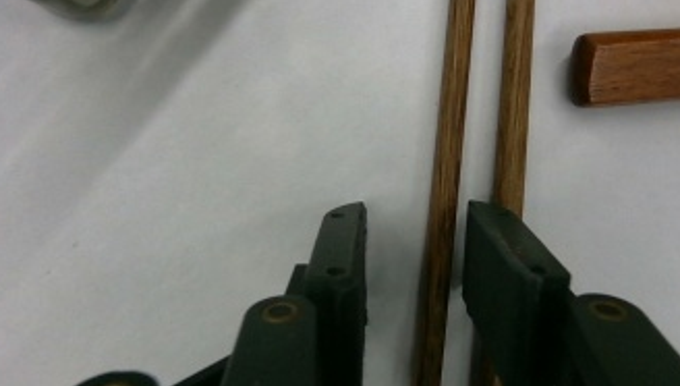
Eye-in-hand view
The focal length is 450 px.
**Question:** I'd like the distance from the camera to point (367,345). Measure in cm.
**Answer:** about 11.2 centimeters

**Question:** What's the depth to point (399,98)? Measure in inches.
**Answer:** about 4.3 inches

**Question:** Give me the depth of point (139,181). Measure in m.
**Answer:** about 0.114 meters

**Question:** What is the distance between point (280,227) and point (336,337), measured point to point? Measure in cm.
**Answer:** about 4.7 centimeters

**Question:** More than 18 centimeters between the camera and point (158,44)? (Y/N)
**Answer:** N

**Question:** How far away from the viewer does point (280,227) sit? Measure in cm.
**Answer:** about 11.2 centimeters

